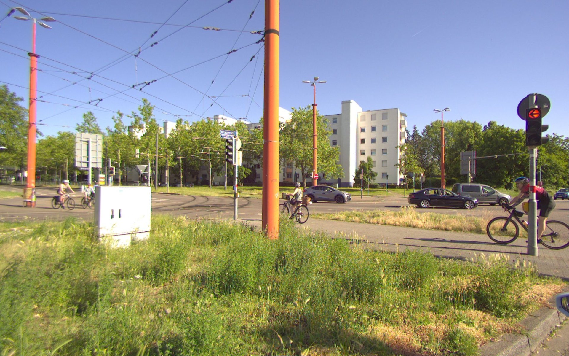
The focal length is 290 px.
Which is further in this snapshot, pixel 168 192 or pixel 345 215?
pixel 168 192

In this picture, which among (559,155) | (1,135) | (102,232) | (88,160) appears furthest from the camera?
(559,155)

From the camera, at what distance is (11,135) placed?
5555cm

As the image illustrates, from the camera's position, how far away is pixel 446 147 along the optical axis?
7728 cm

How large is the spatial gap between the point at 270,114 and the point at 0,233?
8050 mm

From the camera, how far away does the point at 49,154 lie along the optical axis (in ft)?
224

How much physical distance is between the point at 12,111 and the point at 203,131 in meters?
37.1

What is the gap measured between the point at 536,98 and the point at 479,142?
6304cm

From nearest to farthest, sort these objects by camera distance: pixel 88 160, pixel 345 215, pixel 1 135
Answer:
1. pixel 345 215
2. pixel 88 160
3. pixel 1 135

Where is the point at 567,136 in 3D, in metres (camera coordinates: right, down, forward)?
(65.26, -9.78, 67.89)

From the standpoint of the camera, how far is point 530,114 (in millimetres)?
6401

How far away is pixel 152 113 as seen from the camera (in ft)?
154

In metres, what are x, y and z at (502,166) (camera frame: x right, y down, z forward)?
(41.34, -2.55, 55.89)

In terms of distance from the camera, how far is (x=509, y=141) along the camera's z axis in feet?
196

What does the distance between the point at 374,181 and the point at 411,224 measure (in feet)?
189

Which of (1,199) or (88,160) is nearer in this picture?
(1,199)

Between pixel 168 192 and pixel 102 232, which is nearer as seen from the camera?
pixel 102 232

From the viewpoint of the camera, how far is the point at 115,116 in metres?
50.1

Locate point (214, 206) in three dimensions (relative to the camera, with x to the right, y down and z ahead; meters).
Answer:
(-4.97, 1.74, 20.03)

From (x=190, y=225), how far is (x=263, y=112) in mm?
3569

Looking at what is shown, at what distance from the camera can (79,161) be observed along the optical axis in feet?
95.0

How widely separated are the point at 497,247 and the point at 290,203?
281 inches

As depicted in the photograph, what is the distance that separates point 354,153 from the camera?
73.2 meters
